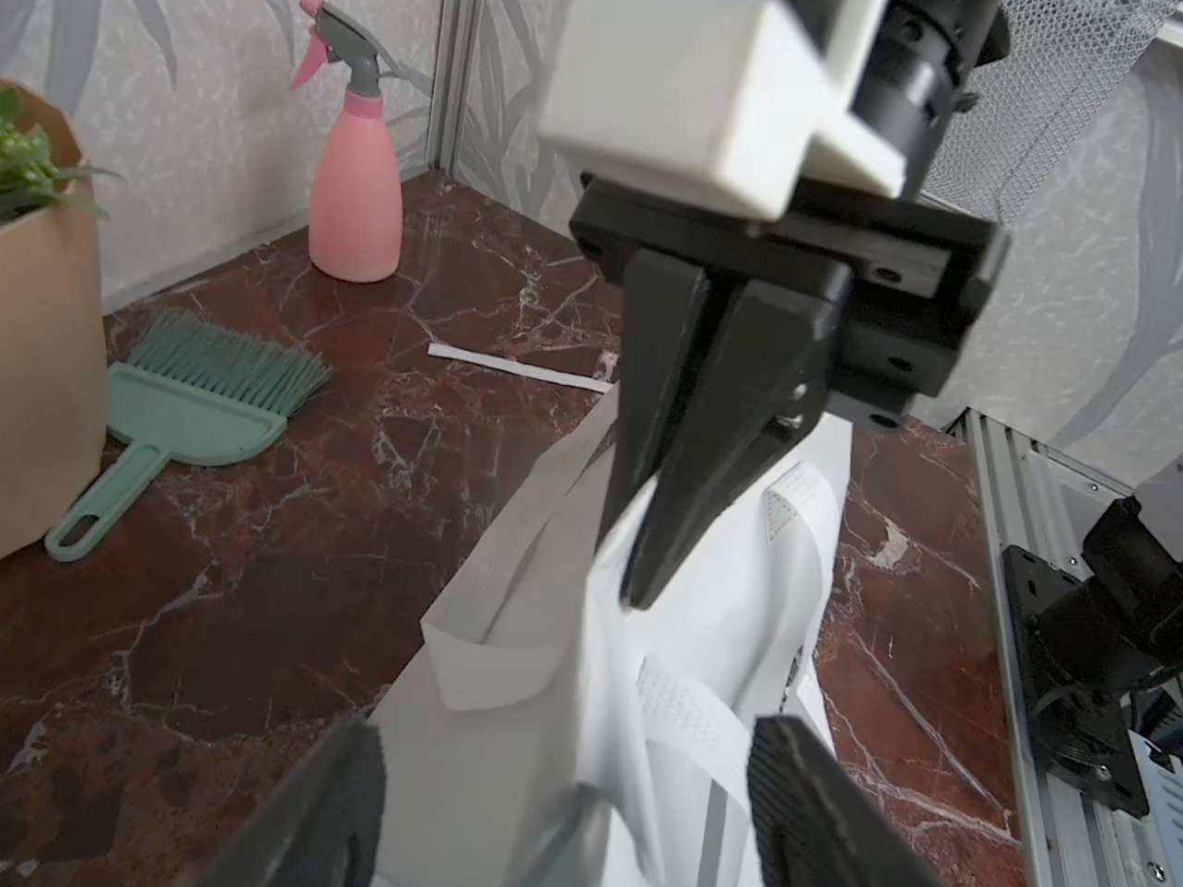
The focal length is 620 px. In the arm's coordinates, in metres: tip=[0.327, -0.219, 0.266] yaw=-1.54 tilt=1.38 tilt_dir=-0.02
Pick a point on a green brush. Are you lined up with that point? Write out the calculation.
Green brush: pixel (209, 391)
Where the gripper would land if lowered straight down: below the picture
Gap right in the picture ≈ -0.206 m
Gap up in the picture ≈ 0.299 m
Picture right, in the arm's axes = (cos(yaw), sin(yaw)) = (cos(-1.54), sin(-1.54)) = (0.031, -1.000)
Picture up, in the arm's axes = (-sin(yaw), cos(yaw)) = (1.000, 0.031)
Move = gap right × picture right + gap up × picture up = -0.206 × (0.031, -1.000) + 0.299 × (1.000, 0.031) = (0.293, 0.215) m
New position = tip + move = (0.327, -0.219) + (0.293, 0.215) = (0.620, -0.004) m
Distance to move = √(0.293² + 0.215²) = 0.363 m
Lined up (within 0.02 m)? 0.363 ≥ 0.02, so no
